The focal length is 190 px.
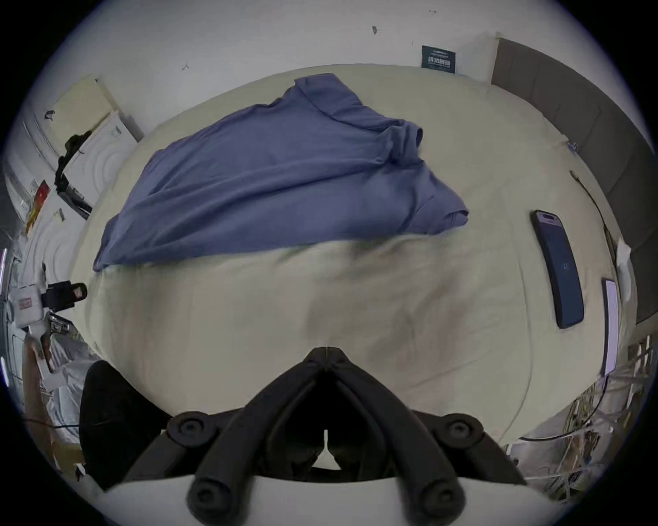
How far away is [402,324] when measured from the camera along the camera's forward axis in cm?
13.6

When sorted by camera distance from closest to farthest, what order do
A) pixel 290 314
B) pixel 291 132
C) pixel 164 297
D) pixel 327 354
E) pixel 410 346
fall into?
pixel 327 354
pixel 410 346
pixel 290 314
pixel 164 297
pixel 291 132

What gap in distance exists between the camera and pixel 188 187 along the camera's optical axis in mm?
248

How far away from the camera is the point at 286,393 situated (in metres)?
0.063

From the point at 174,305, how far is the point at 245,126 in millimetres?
335

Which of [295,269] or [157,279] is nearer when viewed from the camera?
[295,269]

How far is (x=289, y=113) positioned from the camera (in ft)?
0.915

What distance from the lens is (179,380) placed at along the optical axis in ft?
0.446

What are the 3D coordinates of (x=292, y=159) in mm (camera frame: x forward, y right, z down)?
(227, -47, -135)

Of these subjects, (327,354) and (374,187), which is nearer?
(327,354)

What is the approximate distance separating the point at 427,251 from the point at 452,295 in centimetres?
4.3

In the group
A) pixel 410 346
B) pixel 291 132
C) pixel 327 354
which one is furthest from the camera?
pixel 291 132

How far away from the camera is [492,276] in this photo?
137mm

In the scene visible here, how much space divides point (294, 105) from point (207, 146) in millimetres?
190

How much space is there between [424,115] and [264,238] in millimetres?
329

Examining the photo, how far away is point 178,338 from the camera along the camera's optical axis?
15.4 centimetres

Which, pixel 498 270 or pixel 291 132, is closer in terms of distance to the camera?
pixel 498 270

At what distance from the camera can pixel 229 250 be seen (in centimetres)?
18.5

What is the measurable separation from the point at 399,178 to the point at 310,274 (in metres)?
0.133

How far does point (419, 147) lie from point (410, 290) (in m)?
0.194

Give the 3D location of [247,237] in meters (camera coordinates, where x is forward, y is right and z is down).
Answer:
(0.184, -0.082, -0.026)

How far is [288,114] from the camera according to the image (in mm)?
279

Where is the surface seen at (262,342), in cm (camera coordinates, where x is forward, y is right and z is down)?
(14.5, -5.4, 6.5)
